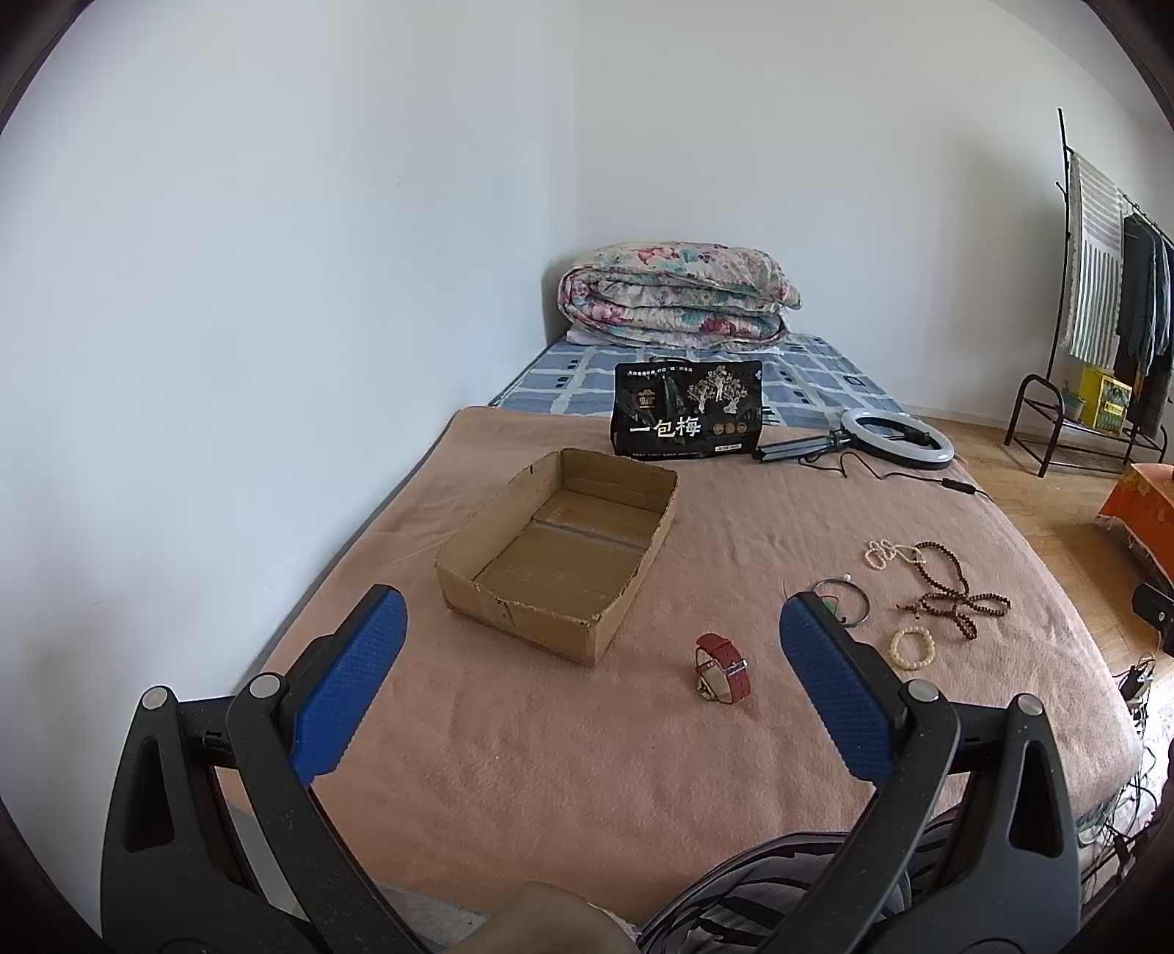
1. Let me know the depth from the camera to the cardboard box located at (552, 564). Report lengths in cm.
Approx. 47.6 centimetres.
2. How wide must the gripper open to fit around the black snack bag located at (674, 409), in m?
Approx. 0.149 metres.
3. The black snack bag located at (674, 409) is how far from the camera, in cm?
Approx. 67.1 centimetres.
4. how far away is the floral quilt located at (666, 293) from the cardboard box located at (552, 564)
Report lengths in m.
Approx. 1.065 metres.
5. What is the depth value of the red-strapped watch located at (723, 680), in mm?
Approx. 331 millimetres.
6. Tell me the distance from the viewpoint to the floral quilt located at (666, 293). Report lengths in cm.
Approx. 129.5 centimetres.
